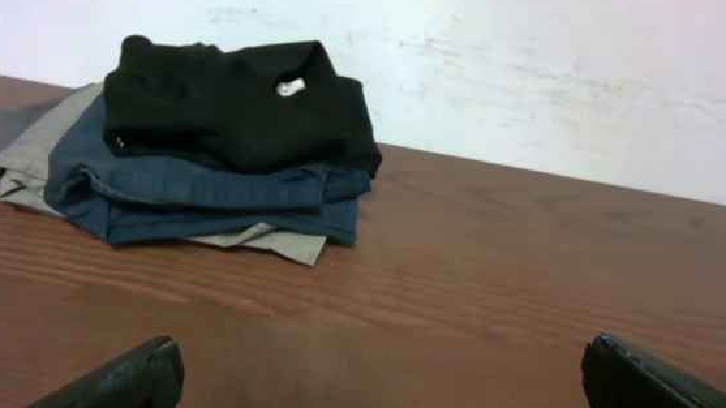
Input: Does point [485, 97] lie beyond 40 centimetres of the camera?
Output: yes
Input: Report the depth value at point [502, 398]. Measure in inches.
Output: Maybe 11.2 inches.
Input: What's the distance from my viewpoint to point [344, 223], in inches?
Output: Around 14.8 inches.
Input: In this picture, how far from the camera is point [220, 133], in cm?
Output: Approximately 35.1 centimetres.
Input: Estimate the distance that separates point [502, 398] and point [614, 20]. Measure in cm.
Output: They're about 48.5 centimetres apart.
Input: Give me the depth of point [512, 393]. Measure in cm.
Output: Depth: 28.8 centimetres.
